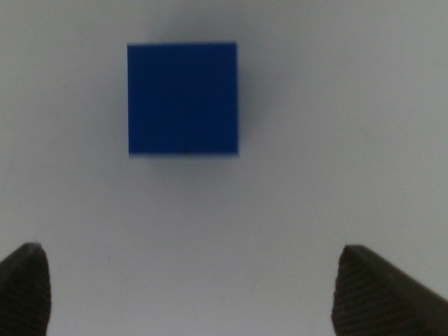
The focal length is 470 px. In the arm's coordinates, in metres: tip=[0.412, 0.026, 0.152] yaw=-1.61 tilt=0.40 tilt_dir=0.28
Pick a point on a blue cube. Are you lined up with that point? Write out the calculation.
Blue cube: pixel (182, 74)
Going straight down, the gripper lands at: (214, 213)
Offset right in the picture ≈ -0.013 m
Offset up in the picture ≈ 0.070 m
Picture right, in the arm's axes = (cos(yaw), sin(yaw)) = (cos(-1.61), sin(-1.61)) = (-0.039, -0.999)
Picture up, in the arm's axes = (-sin(yaw), cos(yaw)) = (0.999, -0.039)
Move = offset right × picture right + offset up × picture up = -0.013 × (-0.039, -0.999) + 0.070 × (0.999, -0.039) = (0.070, 0.010) m
New position = tip + move = (0.412, 0.026) + (0.070, 0.010) = (0.482, 0.036) m
Distance to move = √(0.070² + 0.010²) = 0.071 m
Lined up (within 0.02 m)? 0.071 ≥ 0.02, so no
